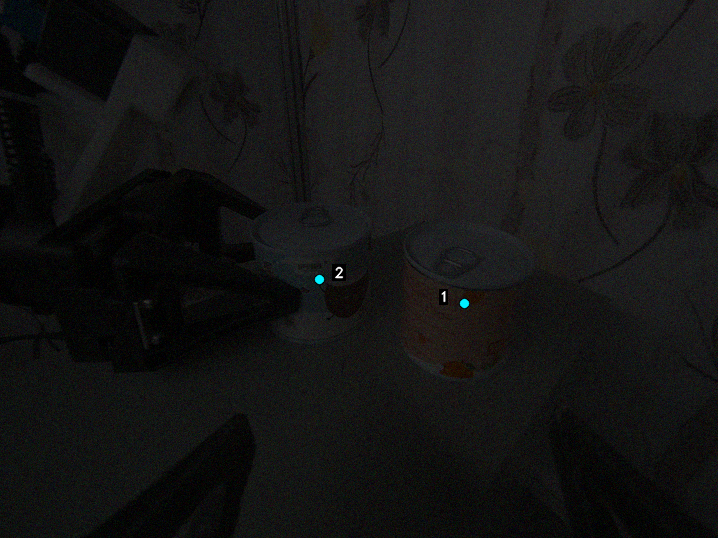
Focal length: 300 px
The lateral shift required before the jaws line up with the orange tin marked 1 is 0.033 metres right.
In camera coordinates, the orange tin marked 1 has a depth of 0.153 metres.
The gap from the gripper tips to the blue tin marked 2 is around 0.101 metres.
